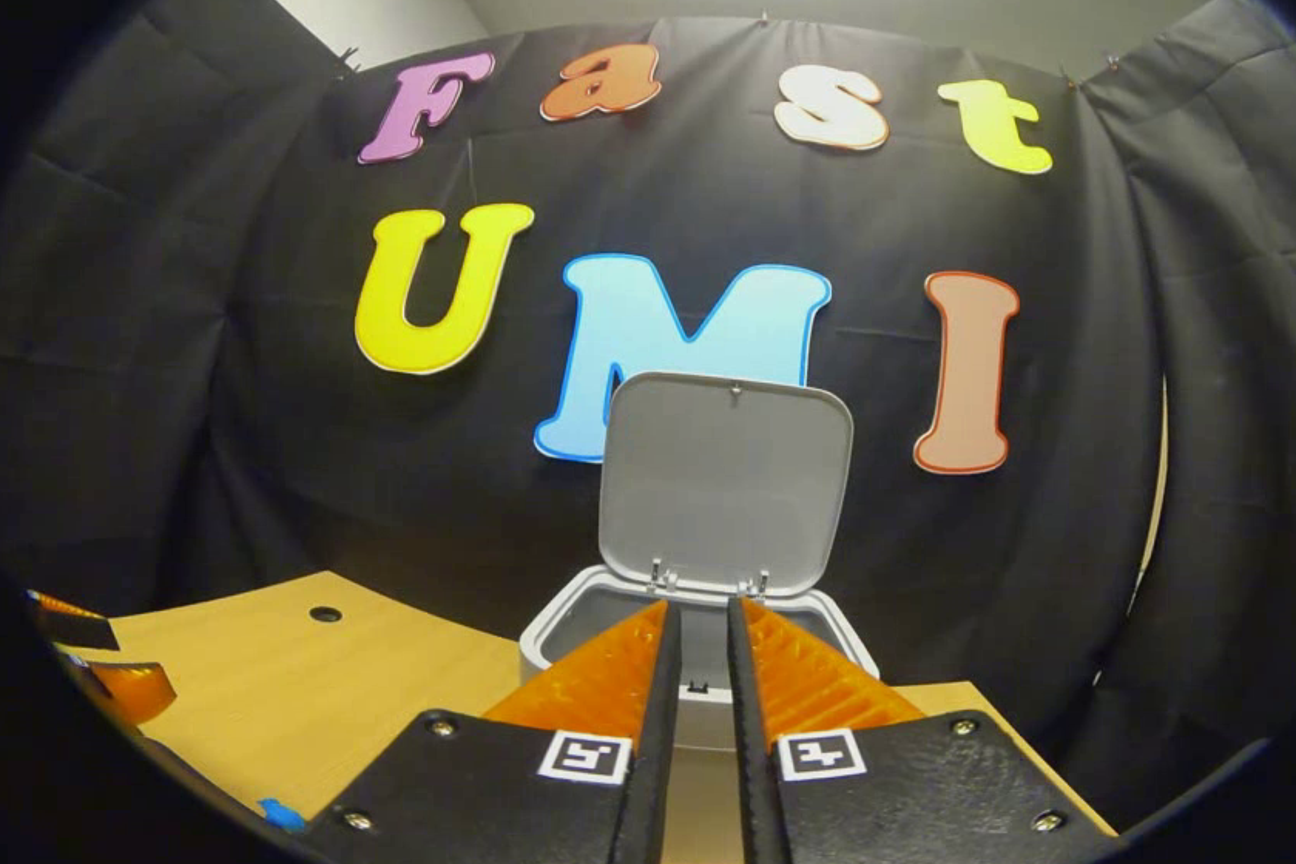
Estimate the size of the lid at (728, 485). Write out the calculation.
True span ≈ 19.1 cm
Endpoints: (602, 471), (841, 498)
Apparent span = √((841 − 602)² + (498 − 471)²) = 241 px
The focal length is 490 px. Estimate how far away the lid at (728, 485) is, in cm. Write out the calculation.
Depth = focal length × true span / apparent span = 490 × 19.1 / 241 = 38.8 cm
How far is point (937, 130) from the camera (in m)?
0.64
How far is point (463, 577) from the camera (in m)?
0.63
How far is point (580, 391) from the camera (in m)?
0.59
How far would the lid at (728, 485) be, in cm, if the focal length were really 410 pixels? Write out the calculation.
Depth = focal length × true span / apparent span = 410 × 19.1 / 241 = 32.5 cm
